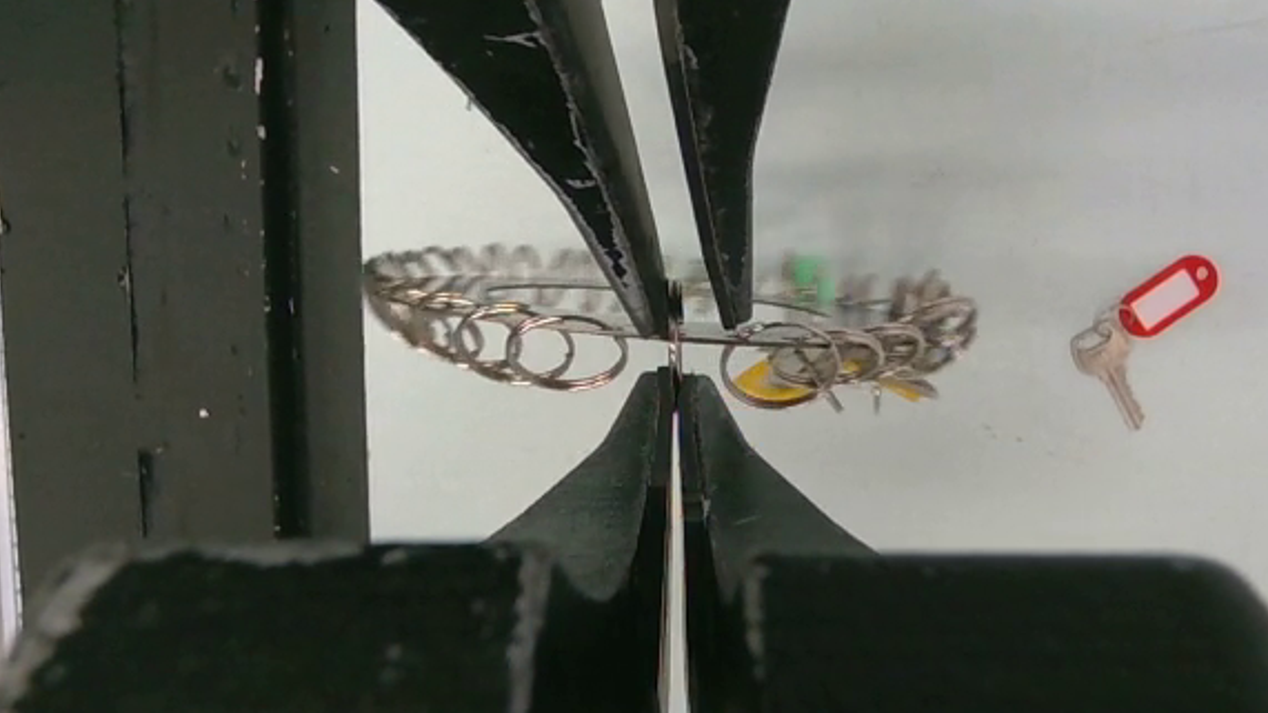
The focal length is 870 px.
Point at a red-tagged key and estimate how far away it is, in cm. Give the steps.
Location: (1186, 283)
Endpoints: (1124, 326), (1214, 266)
Apparent size = √((1214 - 1124)² + (326 - 266)²) = 108 px
Real size ≈ 5.0 cm
Distance = focal length × real size / apparent size = 870 × 5.0 / 108 = 40.3 cm
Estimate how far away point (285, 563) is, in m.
0.034
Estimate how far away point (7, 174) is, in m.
0.381
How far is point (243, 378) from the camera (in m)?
0.392
